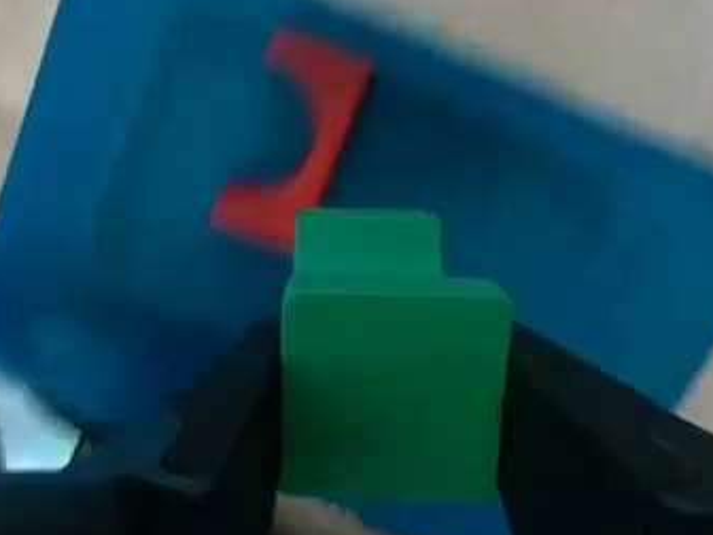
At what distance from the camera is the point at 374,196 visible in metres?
0.21

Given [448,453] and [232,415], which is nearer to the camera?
[232,415]

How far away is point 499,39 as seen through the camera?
0.23 metres

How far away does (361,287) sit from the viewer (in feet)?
0.30

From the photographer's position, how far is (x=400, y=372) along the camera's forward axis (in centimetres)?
9.1

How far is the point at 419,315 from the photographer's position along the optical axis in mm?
89

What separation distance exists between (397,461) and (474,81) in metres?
0.11

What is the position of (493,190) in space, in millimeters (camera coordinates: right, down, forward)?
(40, -23, 207)

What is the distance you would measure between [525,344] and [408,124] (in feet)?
0.39

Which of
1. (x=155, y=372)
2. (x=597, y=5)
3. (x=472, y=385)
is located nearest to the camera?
(x=472, y=385)

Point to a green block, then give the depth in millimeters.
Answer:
(391,361), 91 millimeters

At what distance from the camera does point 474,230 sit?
0.21 metres

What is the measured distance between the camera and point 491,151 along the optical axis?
0.20m

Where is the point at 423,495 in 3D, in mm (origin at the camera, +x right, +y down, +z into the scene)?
(9, 31, 95)

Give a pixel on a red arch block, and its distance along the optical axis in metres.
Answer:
(325,134), 0.186 metres

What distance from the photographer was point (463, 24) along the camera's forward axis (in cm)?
22.3

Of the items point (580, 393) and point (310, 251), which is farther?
point (310, 251)

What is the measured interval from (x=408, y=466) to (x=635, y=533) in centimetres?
3.4

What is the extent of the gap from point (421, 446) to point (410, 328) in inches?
0.66
